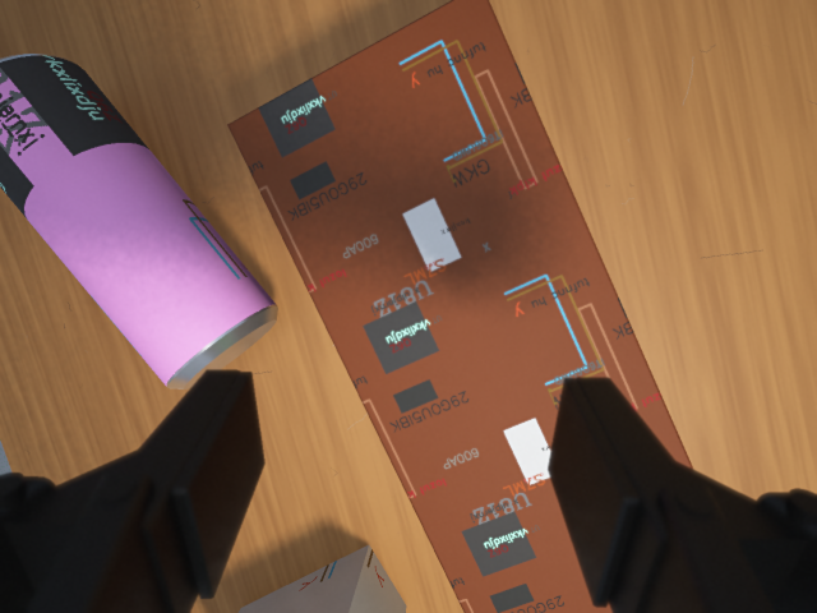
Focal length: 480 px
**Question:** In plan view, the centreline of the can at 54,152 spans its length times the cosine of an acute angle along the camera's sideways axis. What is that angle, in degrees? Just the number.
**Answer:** 51

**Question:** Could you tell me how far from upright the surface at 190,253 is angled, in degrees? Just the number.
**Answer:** 36

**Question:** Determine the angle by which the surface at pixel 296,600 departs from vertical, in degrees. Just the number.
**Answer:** 0

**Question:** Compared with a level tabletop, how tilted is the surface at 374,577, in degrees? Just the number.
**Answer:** 90

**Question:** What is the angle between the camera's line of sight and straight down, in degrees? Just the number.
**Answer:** 9

